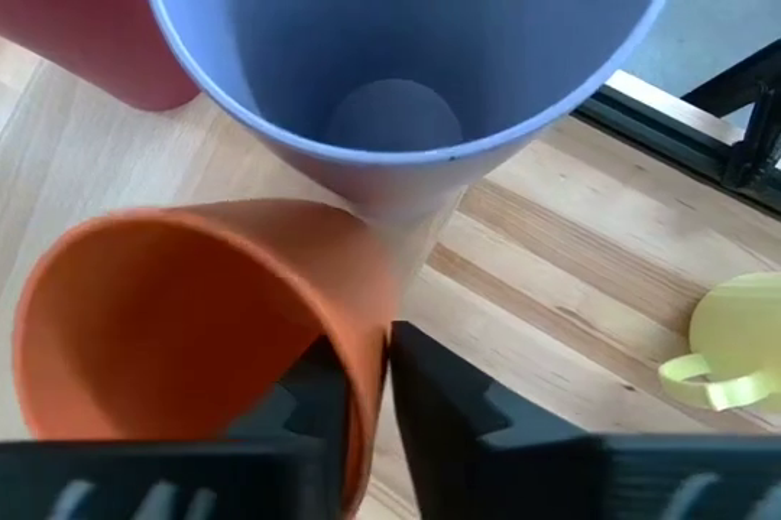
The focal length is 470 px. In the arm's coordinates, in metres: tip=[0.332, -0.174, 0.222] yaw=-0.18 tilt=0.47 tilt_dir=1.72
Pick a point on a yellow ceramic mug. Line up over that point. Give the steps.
Yellow ceramic mug: pixel (736, 319)
Spot straight below the gripper: (376, 339)
Error right in the image ≈ 0.193 m
Error up in the image ≈ -0.004 m
Image right, in the arm's axes = (cos(yaw), sin(yaw)) = (cos(-0.18), sin(-0.18)) = (0.984, -0.179)
Image up, in the arm's axes = (-sin(yaw), cos(yaw)) = (0.179, 0.984)
Move = error right × image right + error up × image up = 0.193 × (0.984, -0.179) + (-0.004) × (0.179, 0.984) = (0.189, -0.038) m
Goal = tip + move = (0.332, -0.174) + (0.189, -0.038) = (0.521, -0.212) m
Distance to move = √(0.189² + (-0.038)²) = 0.193 m
Lined up before moving (within 0.02 m)? 0.193 ≥ 0.02, so no
